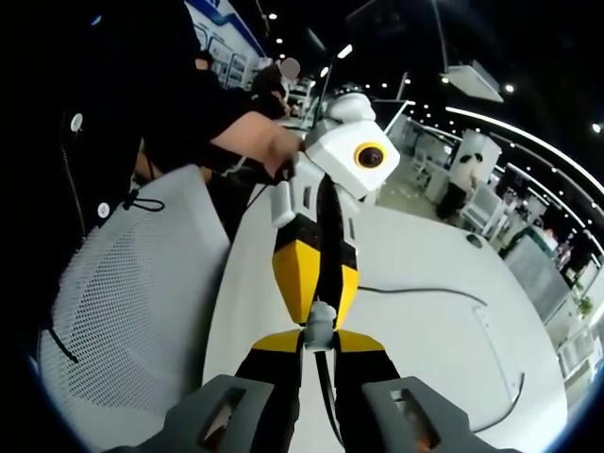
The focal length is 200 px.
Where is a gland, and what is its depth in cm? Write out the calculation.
Position in the image: (321, 324)
Edge pixels: (305, 324), (333, 327)
Size in pixels = √((333 - 305)² + (327 - 324)²) = 28 px
Physical size ≈ 1.6 cm
Distance from the camera = focal length · physical size / size in pixels = 200 · 1.6 / 28 = 11.4 cm
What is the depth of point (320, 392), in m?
0.195
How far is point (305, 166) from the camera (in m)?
0.160
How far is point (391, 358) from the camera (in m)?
0.249
